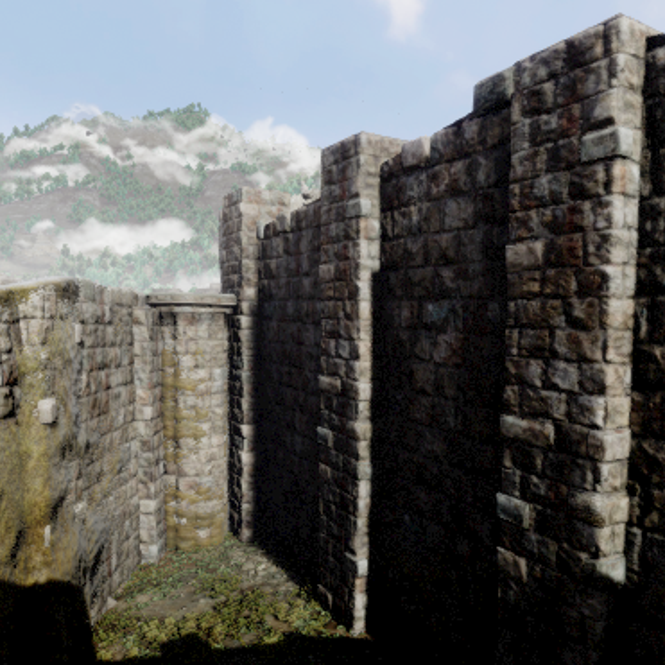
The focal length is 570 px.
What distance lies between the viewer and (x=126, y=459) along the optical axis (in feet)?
38.6

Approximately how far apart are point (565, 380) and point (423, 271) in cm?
311

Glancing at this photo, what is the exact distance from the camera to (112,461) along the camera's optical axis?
11.0 m

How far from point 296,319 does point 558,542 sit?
23.6ft

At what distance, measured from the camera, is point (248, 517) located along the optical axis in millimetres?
13839

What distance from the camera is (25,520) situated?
7.49 m

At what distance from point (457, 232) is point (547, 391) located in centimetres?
277

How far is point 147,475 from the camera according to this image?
41.1 ft

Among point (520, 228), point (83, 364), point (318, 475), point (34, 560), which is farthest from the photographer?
point (318, 475)

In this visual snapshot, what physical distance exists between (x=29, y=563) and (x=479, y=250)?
7541 millimetres

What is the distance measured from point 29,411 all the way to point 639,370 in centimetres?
743

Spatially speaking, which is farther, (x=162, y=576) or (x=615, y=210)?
(x=162, y=576)

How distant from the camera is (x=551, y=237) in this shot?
650cm

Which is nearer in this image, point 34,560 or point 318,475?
point 34,560

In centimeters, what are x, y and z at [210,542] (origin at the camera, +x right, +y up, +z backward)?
(-302, -518, -1356)

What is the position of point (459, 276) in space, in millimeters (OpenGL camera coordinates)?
(1737, 741, -8186)

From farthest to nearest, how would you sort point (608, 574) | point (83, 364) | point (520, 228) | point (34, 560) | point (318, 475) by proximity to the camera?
point (318, 475), point (83, 364), point (34, 560), point (520, 228), point (608, 574)

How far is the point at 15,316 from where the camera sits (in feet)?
24.5

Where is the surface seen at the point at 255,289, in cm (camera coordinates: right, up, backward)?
(-190, 101, -1393)

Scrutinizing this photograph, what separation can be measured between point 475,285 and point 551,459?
2.58 meters

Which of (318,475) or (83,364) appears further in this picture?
(318,475)

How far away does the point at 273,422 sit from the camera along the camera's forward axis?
13.2m

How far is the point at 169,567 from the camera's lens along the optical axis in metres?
12.5
